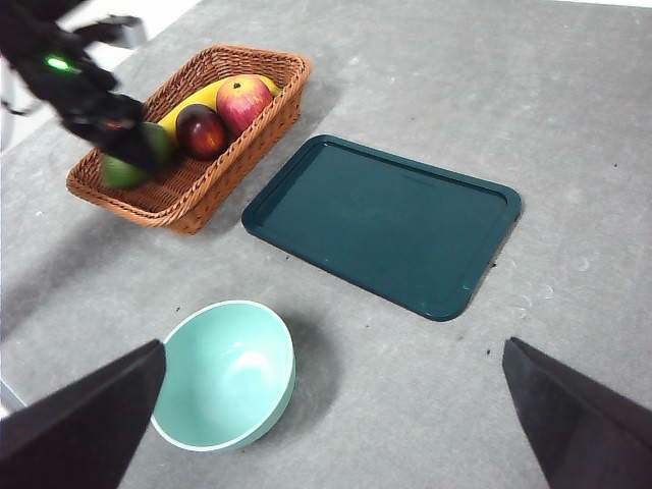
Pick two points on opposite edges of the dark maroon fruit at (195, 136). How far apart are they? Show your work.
Actual size ≈ 6.1 cm
Edges: (183, 149), (217, 115)
Apparent size = √((217 − 183)² + (149 − 115)²) = 48 px
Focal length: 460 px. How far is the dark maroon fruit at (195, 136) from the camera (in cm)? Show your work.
Distance = focal length × actual size / apparent size = 460 × 6.1 / 48 = 58.5 cm
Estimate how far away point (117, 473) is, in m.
0.10
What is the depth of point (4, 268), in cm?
56.1
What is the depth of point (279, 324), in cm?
36.2
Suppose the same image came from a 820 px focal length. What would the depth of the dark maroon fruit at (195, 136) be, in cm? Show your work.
Distance = focal length × actual size / apparent size = 820 × 6.1 / 48 = 104.2 cm
